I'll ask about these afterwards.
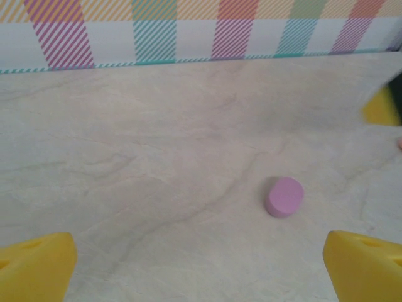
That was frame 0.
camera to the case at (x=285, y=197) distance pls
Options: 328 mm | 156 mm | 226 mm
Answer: 328 mm
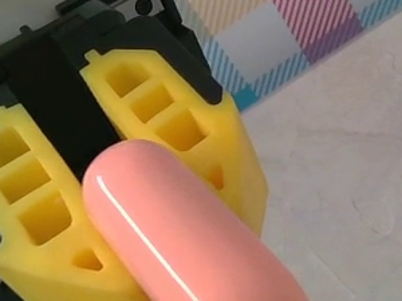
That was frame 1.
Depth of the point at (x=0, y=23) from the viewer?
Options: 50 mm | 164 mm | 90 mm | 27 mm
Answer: 164 mm
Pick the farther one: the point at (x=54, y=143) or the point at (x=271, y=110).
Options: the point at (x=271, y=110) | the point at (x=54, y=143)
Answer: the point at (x=271, y=110)
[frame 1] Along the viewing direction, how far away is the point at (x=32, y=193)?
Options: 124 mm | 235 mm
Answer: 124 mm
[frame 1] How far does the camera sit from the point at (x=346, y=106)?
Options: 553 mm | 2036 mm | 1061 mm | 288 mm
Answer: 553 mm
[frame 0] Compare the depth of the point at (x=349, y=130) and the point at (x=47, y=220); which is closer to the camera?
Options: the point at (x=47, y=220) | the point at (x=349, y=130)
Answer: the point at (x=47, y=220)
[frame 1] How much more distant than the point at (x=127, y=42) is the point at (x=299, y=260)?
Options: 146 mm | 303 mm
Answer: 303 mm
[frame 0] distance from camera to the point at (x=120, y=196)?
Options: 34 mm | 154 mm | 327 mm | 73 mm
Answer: 327 mm
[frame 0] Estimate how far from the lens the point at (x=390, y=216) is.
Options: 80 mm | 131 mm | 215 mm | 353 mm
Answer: 353 mm
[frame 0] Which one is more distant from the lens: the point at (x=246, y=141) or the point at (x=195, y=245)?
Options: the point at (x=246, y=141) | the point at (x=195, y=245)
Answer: the point at (x=246, y=141)
